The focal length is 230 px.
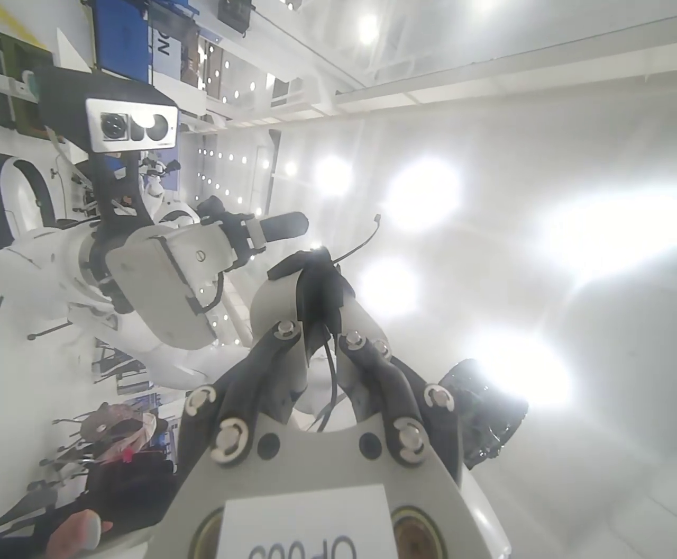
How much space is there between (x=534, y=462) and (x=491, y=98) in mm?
4383

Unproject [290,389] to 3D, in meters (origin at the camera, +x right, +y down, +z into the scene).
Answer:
(-0.014, 0.043, 0.091)

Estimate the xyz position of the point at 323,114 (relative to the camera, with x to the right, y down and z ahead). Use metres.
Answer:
(-0.036, -3.590, 5.192)

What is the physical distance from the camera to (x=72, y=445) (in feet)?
8.47

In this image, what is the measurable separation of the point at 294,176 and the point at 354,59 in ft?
8.18

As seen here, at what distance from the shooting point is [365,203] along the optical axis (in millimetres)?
4338

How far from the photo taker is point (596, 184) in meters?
2.20

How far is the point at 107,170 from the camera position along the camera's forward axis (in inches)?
6.78

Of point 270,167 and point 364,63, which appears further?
point 270,167

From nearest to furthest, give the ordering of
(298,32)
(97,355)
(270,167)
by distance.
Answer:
(97,355), (298,32), (270,167)

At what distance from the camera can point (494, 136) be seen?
286.1cm

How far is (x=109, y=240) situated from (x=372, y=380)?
0.725 feet

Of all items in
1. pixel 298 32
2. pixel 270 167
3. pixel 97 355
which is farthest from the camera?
pixel 270 167

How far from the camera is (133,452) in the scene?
94.38 inches

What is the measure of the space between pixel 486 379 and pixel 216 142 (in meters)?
7.87

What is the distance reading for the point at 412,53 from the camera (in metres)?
3.76

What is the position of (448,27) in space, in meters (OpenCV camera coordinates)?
(1.705, -3.470, 3.274)

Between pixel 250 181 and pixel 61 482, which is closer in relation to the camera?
pixel 61 482

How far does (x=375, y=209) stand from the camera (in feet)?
13.66

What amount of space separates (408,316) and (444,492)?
12.660 ft

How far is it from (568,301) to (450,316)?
115.5cm

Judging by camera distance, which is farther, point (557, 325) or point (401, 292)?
point (401, 292)

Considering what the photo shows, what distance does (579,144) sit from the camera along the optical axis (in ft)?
7.42
